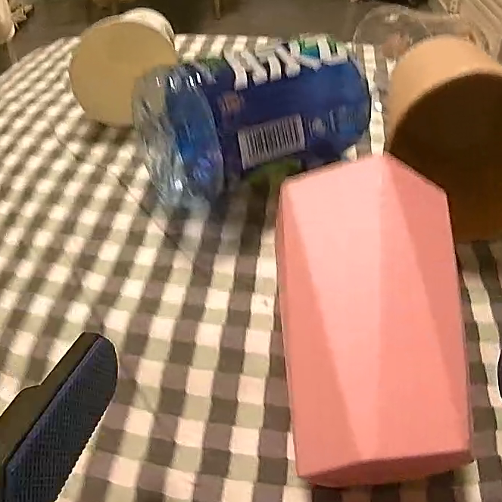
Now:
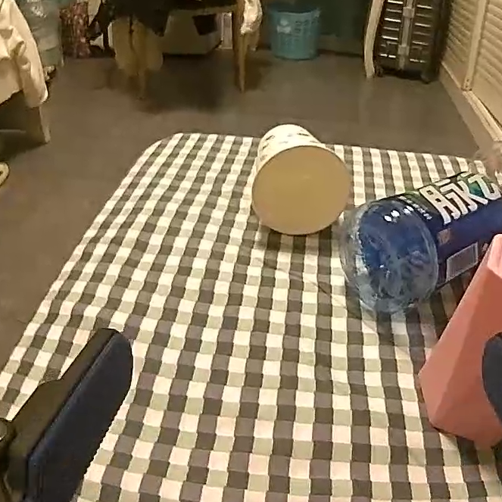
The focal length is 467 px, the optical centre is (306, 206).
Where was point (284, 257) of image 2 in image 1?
[101, 149]
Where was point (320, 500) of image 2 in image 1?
hidden
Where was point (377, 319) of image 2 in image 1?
[170, 216]
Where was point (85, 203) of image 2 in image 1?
hidden
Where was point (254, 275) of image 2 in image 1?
[57, 169]
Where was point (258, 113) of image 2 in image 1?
hidden
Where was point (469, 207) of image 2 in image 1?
[286, 71]
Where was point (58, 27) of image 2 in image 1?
out of view
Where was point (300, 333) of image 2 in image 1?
[74, 230]
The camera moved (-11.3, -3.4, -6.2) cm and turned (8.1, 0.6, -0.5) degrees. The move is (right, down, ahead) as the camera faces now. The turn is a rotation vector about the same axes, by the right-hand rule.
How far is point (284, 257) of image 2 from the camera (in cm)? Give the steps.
Same point in image 1: (101, 149)
Lens distortion: too large to triangulate
Depth by eye ≈ 32.7 cm
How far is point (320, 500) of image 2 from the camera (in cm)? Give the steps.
Same point in image 1: hidden, so can't triangulate
Depth by eye ≈ 17.8 cm
